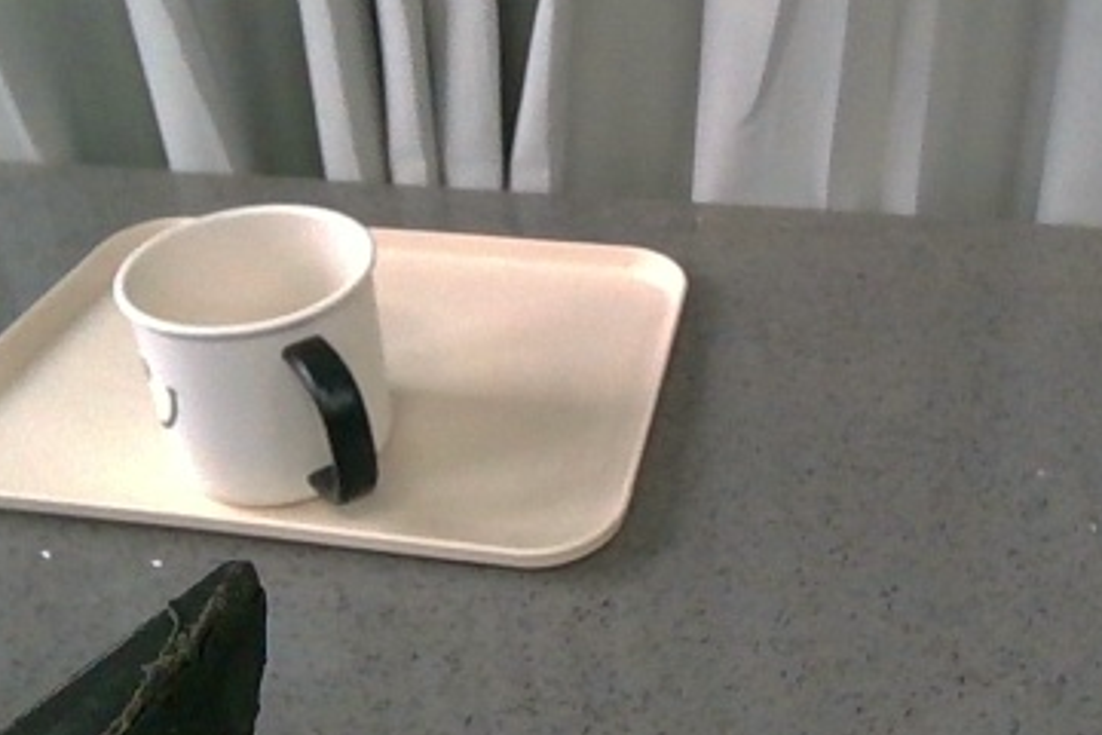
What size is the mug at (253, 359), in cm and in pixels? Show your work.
Real size ≈ 12.1 cm
Edge pixels: (238, 211), (268, 503)
Size in the image = √((268 − 238)² + (503 − 211)²) = 294 px
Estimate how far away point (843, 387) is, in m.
0.55
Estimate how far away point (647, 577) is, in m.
0.45
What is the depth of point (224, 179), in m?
0.74
